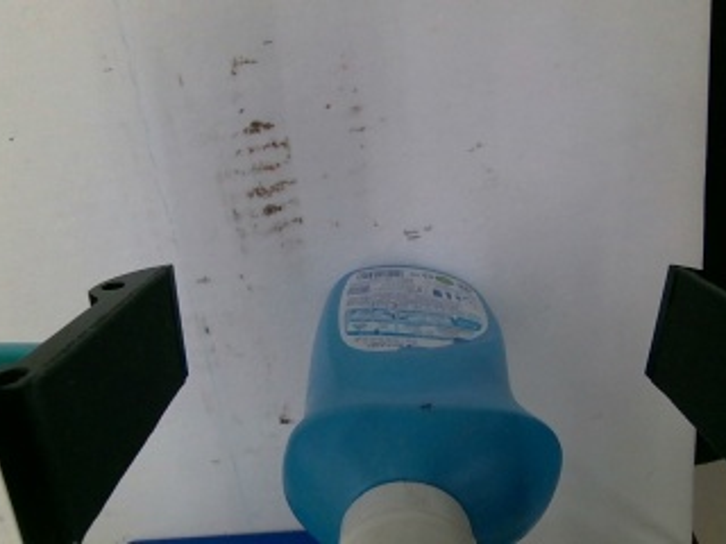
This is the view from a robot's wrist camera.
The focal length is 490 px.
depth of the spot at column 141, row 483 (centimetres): 33.5
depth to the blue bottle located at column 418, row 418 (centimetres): 13.1
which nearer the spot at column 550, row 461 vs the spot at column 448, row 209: spot at column 550, row 461
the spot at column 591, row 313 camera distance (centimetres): 28.8
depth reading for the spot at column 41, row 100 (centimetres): 27.0
